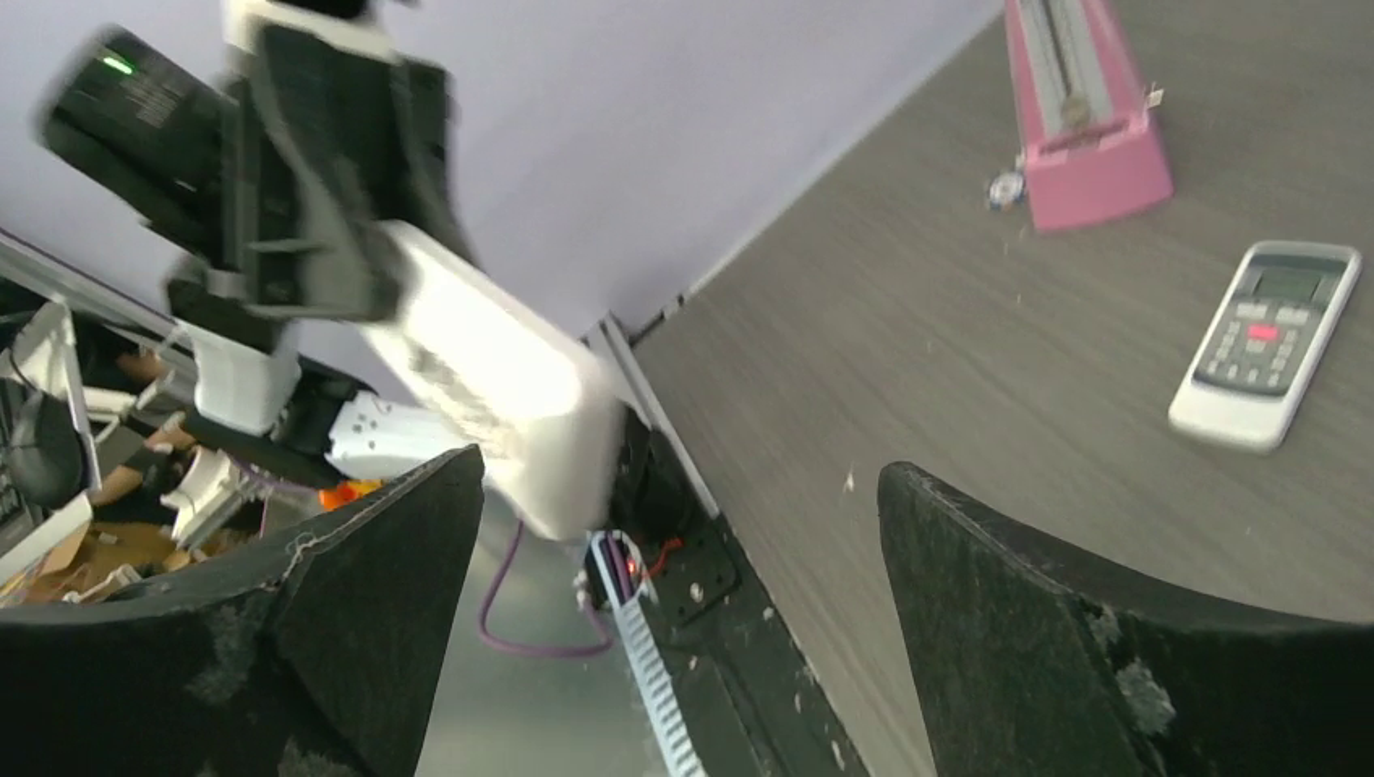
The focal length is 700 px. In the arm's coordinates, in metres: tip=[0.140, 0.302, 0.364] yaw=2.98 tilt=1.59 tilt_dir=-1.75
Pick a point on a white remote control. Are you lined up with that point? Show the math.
White remote control: at (1251, 368)
Spot straight below the gripper: below the image
Gap right in the image ≈ 0.171 m
Gap up in the image ≈ 0.186 m
Image right, in the arm's axes = (cos(yaw), sin(yaw)) = (cos(2.98), sin(2.98)) = (-0.987, 0.161)
Image up, in the arm's axes = (-sin(yaw), cos(yaw)) = (-0.161, -0.987)
Move = gap right × image right + gap up × image up = 0.171 × (-0.987, 0.161) + 0.186 × (-0.161, -0.987) = (-0.199, -0.156) m
Target = tip + move = (0.140, 0.302) + (-0.199, -0.156) = (-0.059, 0.146) m
Length of the move = √((-0.199)² + (-0.156)²) = 0.253 m
Lined up (within 0.02 m)? 0.253 ≥ 0.02, so no
